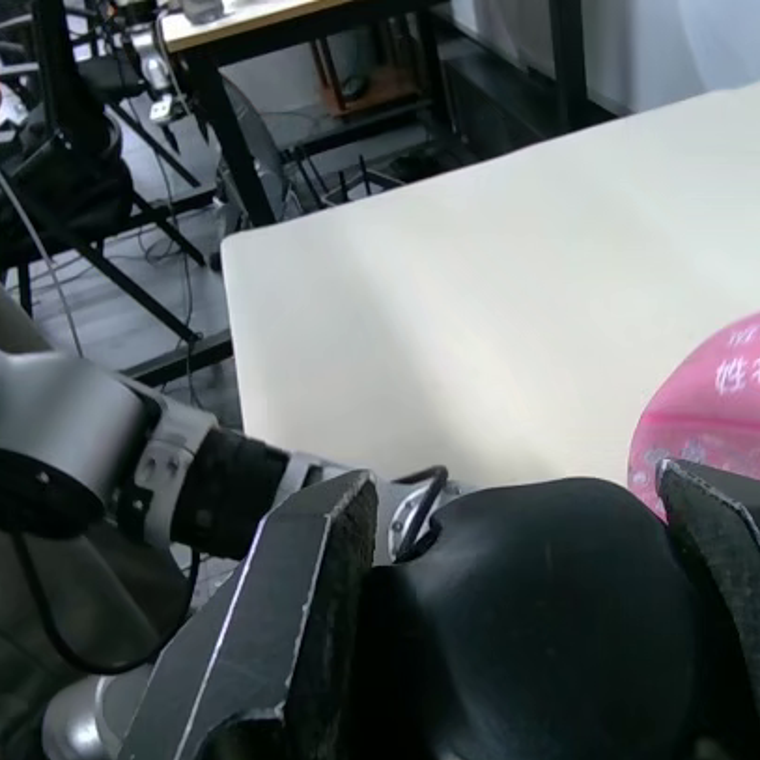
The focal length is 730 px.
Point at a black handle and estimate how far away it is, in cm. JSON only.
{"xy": [531, 656], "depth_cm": 7.2}
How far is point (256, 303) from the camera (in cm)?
71.2
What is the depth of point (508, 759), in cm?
6.7
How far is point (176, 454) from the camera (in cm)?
32.9
